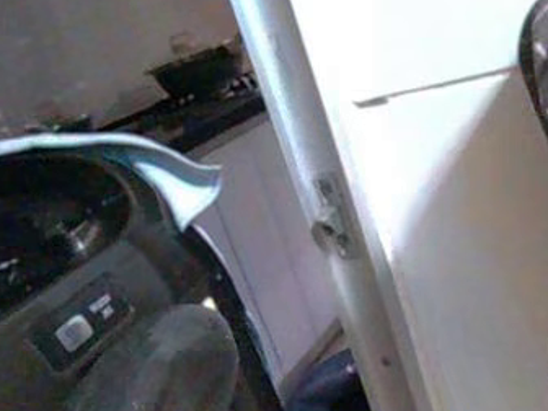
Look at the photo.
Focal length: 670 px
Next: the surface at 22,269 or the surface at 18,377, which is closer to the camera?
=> The surface at 18,377.
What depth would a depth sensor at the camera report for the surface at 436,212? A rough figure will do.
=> About 42 cm.
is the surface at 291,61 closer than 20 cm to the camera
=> No.
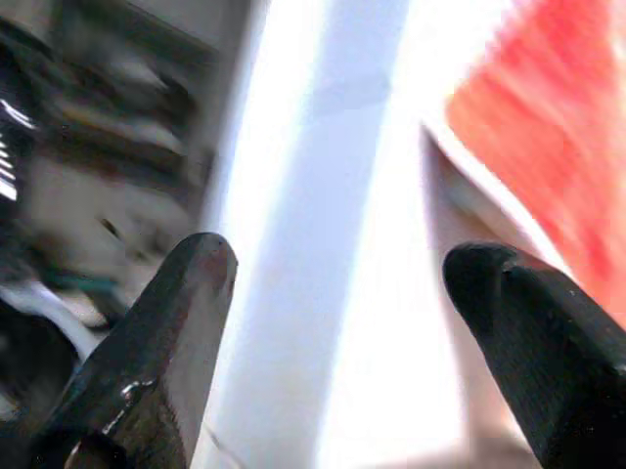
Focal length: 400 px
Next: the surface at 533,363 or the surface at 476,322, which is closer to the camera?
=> The surface at 533,363.
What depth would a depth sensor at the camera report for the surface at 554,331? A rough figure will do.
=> About 6 cm.
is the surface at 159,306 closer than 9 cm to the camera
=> Yes.
